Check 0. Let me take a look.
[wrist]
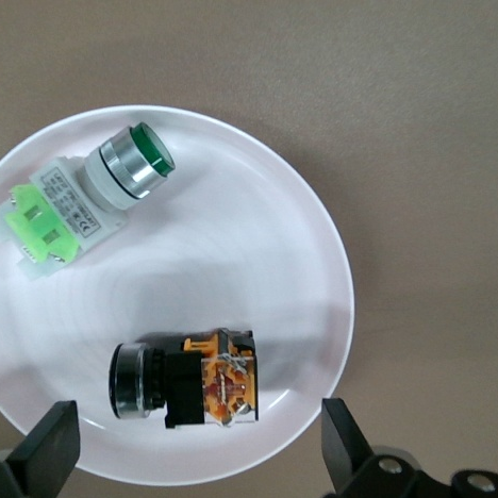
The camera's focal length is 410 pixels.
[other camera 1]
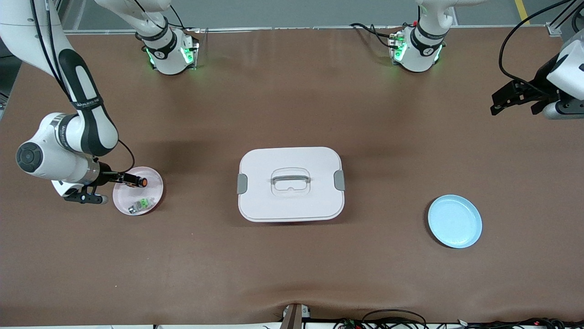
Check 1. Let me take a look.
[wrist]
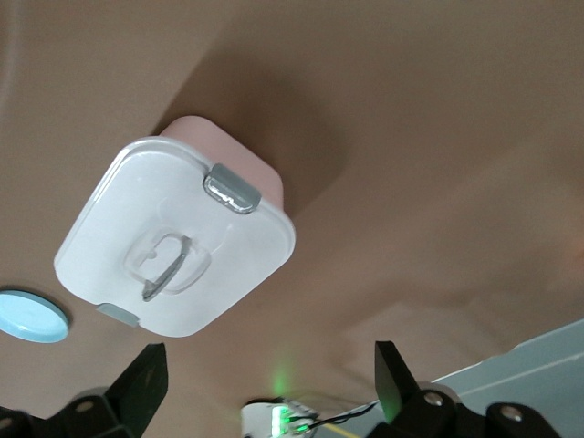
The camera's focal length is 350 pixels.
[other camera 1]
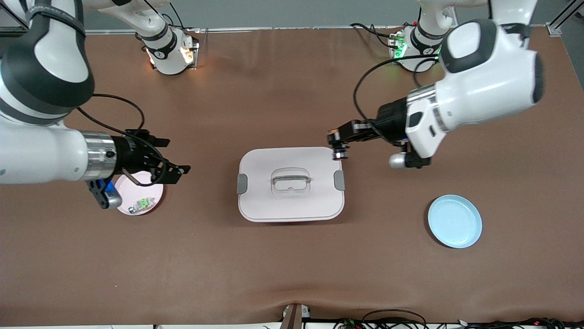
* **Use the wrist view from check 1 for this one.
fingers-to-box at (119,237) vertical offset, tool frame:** Up: 0.4 cm.
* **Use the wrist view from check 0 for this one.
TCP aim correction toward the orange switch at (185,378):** Left: 0.7 cm, then up: 0.3 cm.
